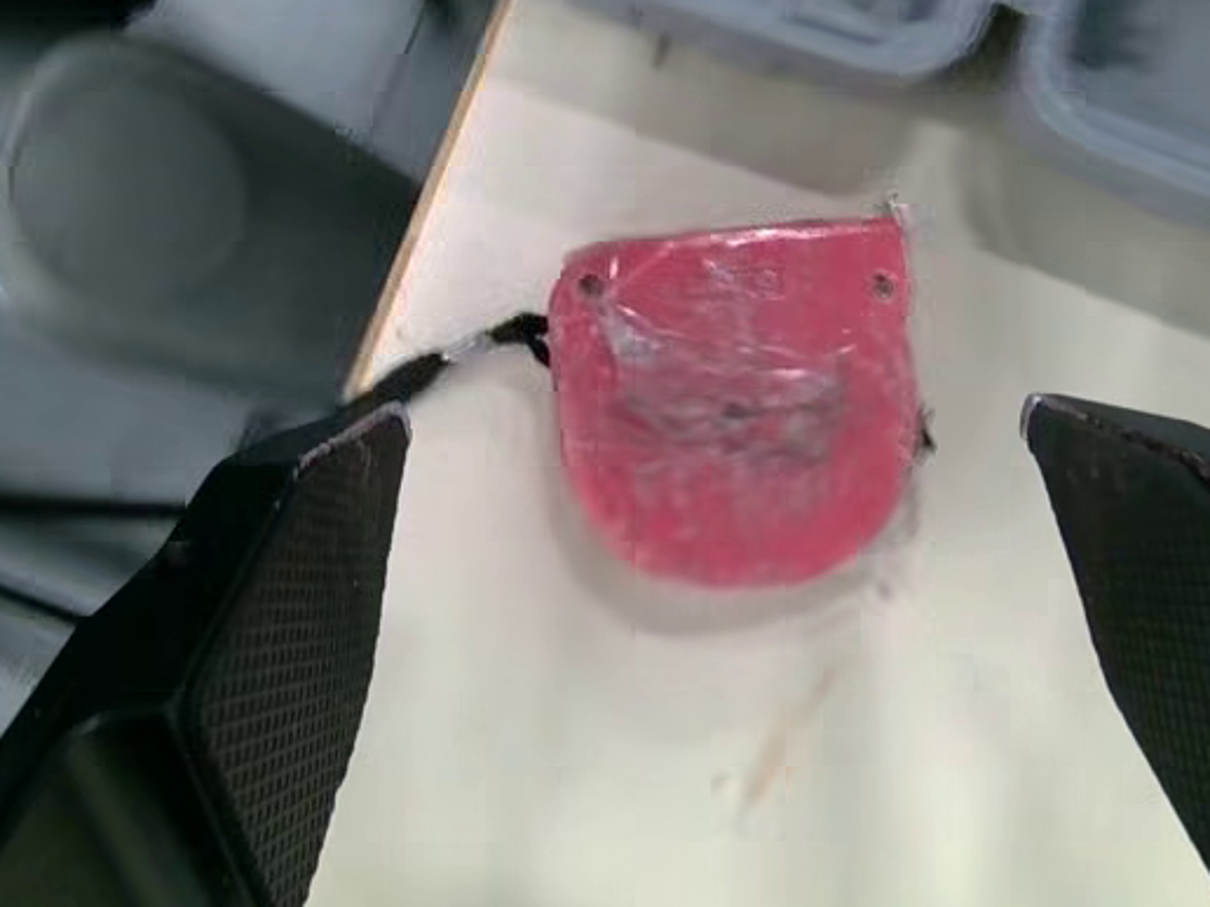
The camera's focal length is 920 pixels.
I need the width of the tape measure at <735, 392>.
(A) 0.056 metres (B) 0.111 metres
(A) 0.056 metres
